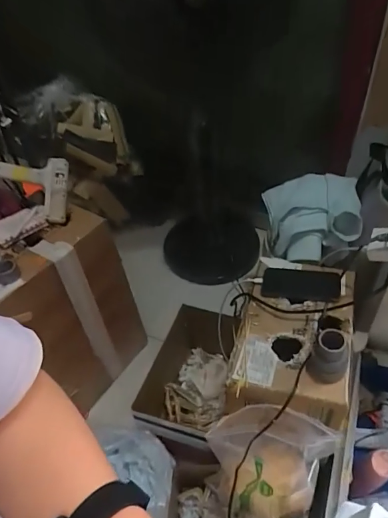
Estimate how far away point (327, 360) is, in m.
0.64
